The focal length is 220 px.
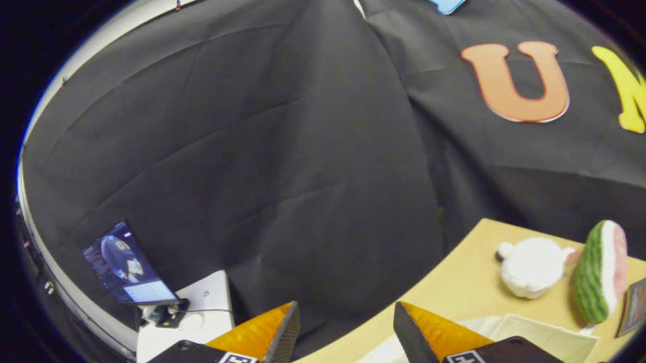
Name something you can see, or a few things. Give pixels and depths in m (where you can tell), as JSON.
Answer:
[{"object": "watermelon-slice toy", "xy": [599, 270]}, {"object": "white plush toy", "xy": [529, 267], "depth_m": 0.257}, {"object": "dark card", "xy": [642, 298]}, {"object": "small screen", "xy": [125, 264]}, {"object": "light wooden table", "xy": [456, 286], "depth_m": 0.407}, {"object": "white stand", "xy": [198, 314], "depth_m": 0.525}]

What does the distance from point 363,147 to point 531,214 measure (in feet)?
2.23

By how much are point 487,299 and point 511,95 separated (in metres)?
0.67

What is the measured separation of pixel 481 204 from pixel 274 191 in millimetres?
795

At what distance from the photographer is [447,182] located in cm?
82.4

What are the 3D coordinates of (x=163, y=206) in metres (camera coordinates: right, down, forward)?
(-0.615, 0.083, 0.687)

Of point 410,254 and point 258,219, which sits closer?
point 258,219

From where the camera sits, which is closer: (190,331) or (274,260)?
(190,331)

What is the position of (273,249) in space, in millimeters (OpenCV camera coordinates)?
(-195, 293, 810)

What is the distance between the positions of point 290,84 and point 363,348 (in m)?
0.92

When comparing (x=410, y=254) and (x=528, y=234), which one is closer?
(x=528, y=234)

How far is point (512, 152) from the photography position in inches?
20.45

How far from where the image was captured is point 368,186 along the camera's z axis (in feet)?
2.77

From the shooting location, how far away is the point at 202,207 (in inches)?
28.99

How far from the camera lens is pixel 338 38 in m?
0.73

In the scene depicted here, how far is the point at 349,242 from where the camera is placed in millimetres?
866

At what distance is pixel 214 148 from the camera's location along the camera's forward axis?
2.361 feet

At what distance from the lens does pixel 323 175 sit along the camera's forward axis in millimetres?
812
